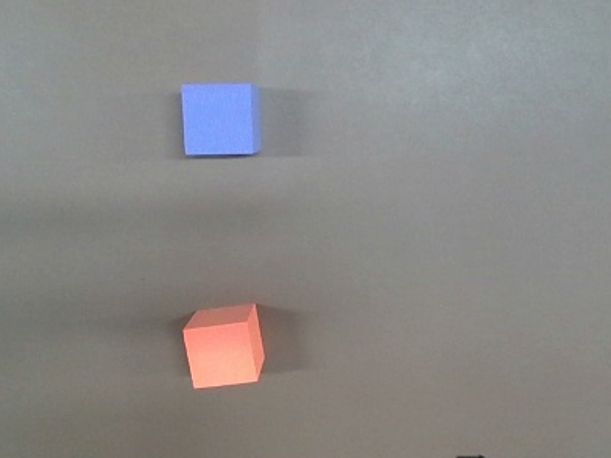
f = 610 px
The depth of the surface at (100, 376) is 64 centimeters.
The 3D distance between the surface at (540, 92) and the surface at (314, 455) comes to 44 centimeters.
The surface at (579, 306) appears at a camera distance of 60 centimeters.
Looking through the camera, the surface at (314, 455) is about 65 centimeters away.
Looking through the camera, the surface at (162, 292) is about 62 centimeters away.
